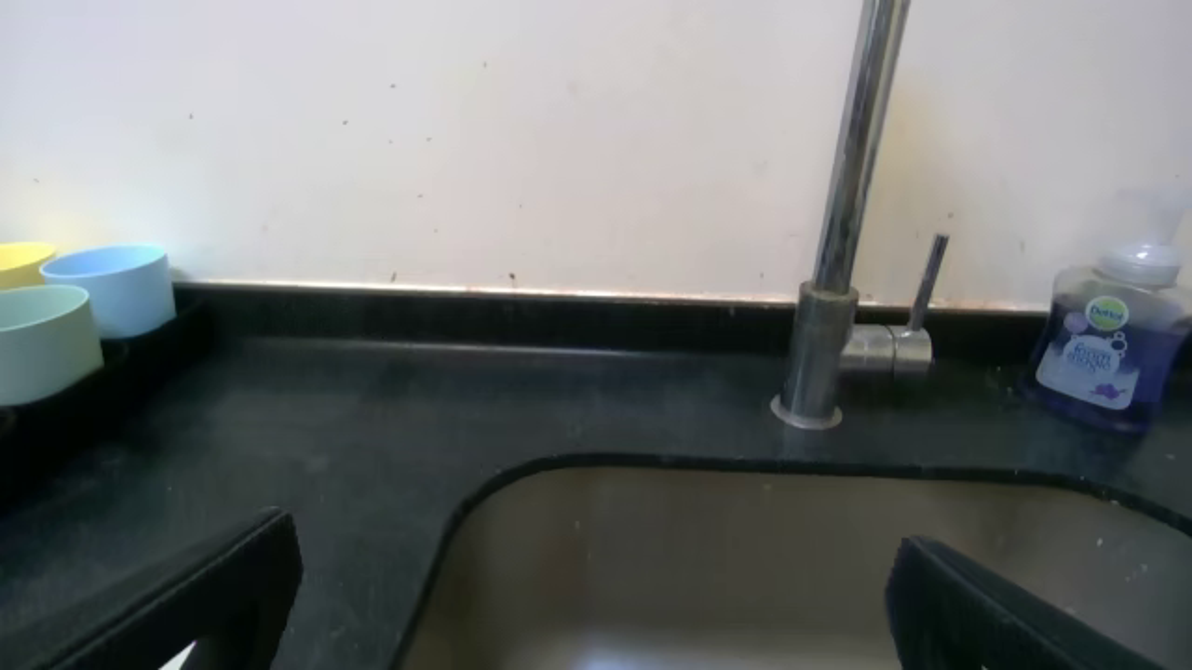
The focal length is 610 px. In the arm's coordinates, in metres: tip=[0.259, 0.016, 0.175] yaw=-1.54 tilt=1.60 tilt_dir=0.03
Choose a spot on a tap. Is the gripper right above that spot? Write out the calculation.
Tap: pixel (848, 224)
Spot straight below the gripper: below the picture
Gap right in the picture ~ 0.147 m
Gap up in the picture ~ 0.290 m
Picture right, in the arm's axes = (cos(yaw), sin(yaw)) = (cos(-1.54), sin(-1.54)) = (0.031, -1.000)
Picture up, in the arm's axes = (-sin(yaw), cos(yaw)) = (1.000, 0.031)
Move = gap right * picture right + gap up * picture up = 0.147 * (0.031, -1.000) + 0.290 * (1.000, 0.031) = (0.295, -0.138) m
Goal = tip + move = (0.259, 0.016) + (0.295, -0.138) = (0.554, -0.122) m
Length of the move = sqrt(0.295**2 + (-0.138)**2) = 0.326 m
Lined up (within 0.02 m)? 0.326 >= 0.02, so no
